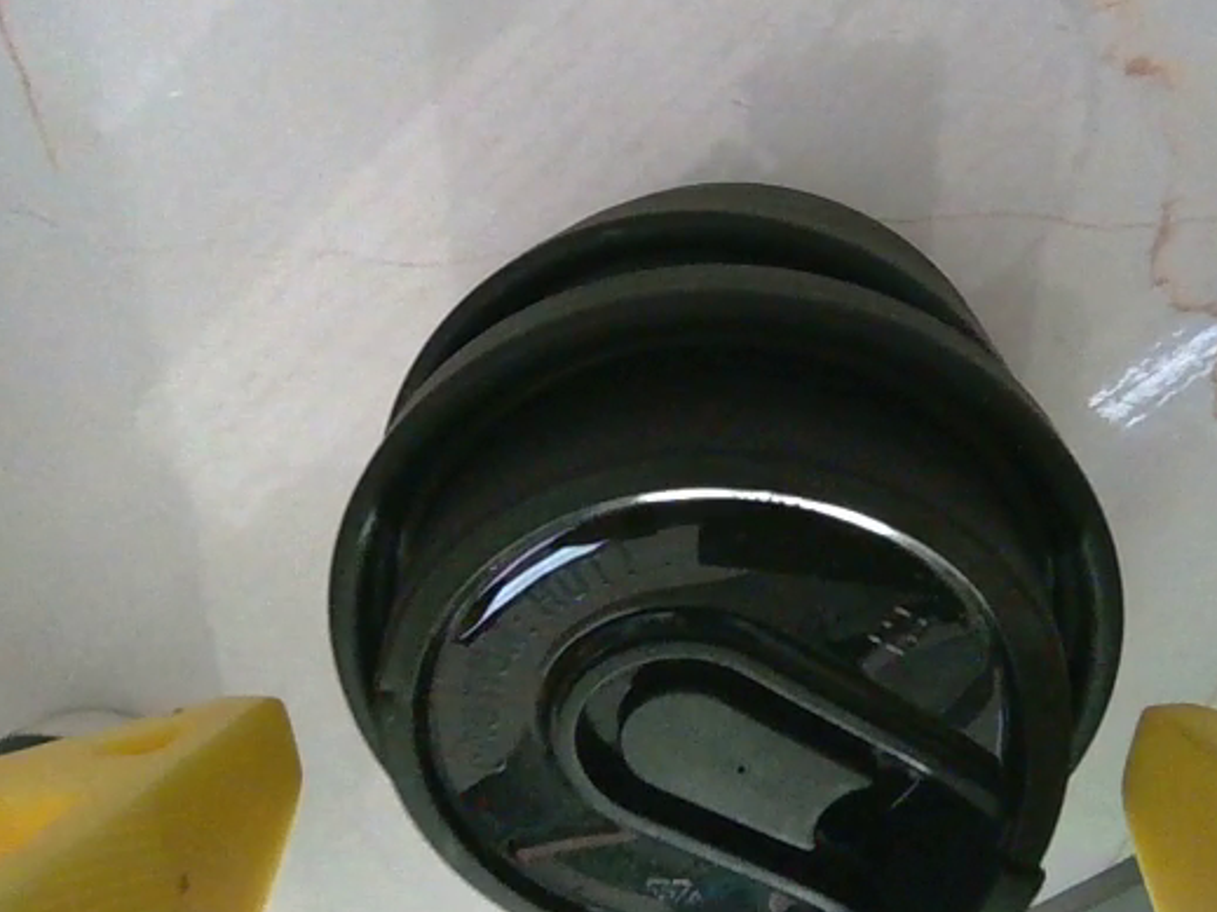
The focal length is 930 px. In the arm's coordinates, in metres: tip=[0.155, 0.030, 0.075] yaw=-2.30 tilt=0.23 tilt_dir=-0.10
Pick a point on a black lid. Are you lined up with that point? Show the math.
Black lid: pixel (716, 561)
Spot straight below the gripper: (711, 746)
Gap right in the image: about 0.001 m
Gap up in the image: about 0.022 m
Image right, in the arm's axes = (cos(yaw), sin(yaw)) = (cos(-2.30), sin(-2.30)) = (-0.666, -0.746)
Image up, in the arm's axes = (-sin(yaw), cos(yaw)) = (0.746, -0.666)
Move = gap right * image right + gap up * image up = 0.001 * (-0.666, -0.746) + 0.022 * (0.746, -0.666) = (0.016, -0.015) m
New position = tip + move = (0.155, 0.030) + (0.016, -0.015) = (0.171, 0.015) m
Length of the move = sqrt(0.016^2 + (-0.015)^2) = 0.022 m
Lined up (within 0.02 m)? 0.022 >= 0.02, so no
